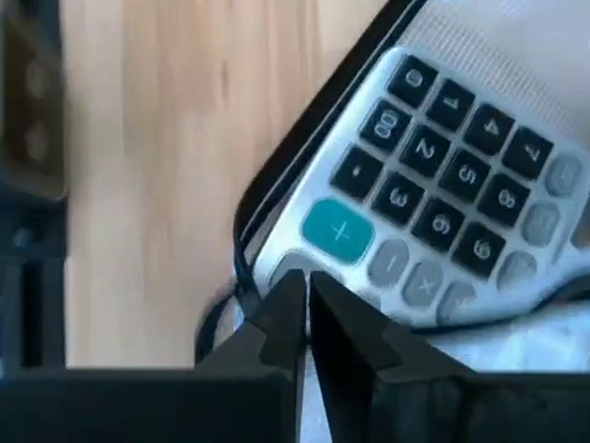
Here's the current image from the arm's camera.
Point to the grey calculator. -> 457,160
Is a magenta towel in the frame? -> no
Give the pixel coordinates of a teal key. -> 338,231
So is pixel 261,197 further from the camera than 0.3 m, would you say? -> no
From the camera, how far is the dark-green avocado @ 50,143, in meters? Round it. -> I don't see any dark-green avocado in this image.
What's the depth to pixel 488,282, in meters? Round it. -> 0.14 m
